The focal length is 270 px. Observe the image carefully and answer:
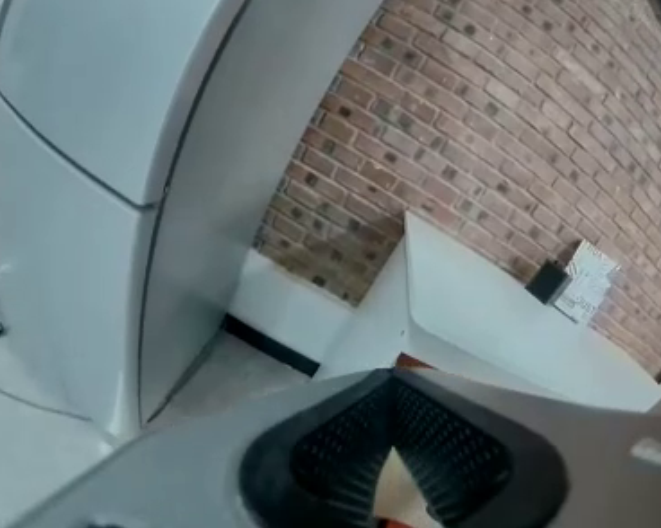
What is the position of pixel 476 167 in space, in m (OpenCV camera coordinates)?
(0.441, -0.293, 0.711)

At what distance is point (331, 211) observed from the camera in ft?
2.83

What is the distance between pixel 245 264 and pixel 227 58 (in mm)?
759

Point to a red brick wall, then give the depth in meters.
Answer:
(521, 90), 0.586 meters

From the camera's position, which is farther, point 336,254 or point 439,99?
point 336,254

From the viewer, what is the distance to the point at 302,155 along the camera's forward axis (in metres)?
0.81

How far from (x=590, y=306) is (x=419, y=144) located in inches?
31.25

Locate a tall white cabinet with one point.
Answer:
(108, 56)

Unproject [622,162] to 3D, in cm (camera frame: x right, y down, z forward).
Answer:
(99.8, -33.8, 56.1)

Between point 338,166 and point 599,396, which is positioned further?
point 338,166

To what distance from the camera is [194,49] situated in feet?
0.68

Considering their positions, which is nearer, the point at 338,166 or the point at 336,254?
the point at 338,166

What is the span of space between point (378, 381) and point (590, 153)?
40.95 inches

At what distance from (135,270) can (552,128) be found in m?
1.07

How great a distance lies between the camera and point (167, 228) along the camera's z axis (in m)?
0.37

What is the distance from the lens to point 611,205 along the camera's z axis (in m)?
0.63

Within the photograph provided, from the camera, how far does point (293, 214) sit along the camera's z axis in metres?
0.89

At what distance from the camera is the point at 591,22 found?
1.350 ft

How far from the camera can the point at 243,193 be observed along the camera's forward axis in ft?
1.91
